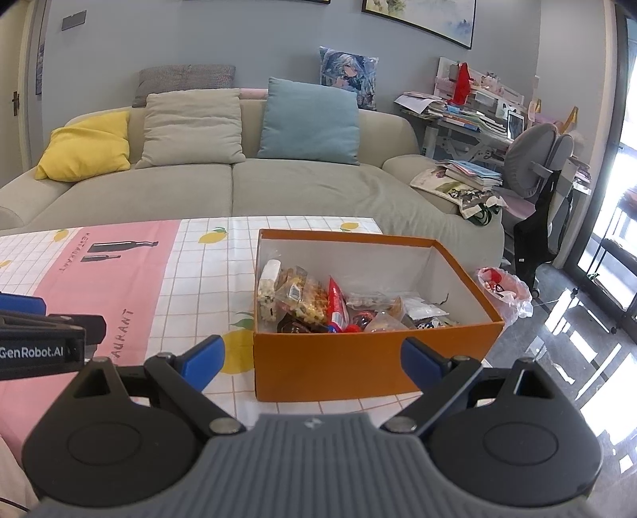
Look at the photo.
The camera's distance to the surface at x=500, y=259 comes out to 101.6 centimeters.
The camera's distance to the orange cardboard box at x=358, y=358 comes out to 28.3 centimeters.
The camera's distance to the plastic bag at x=503, y=295 comes out to 88.2 centimeters.
The camera's distance to the surface at x=154, y=129 comes out to 98.7 centimeters.
The camera's distance to the red packet at x=336, y=305 comes out to 39.2 centimeters.
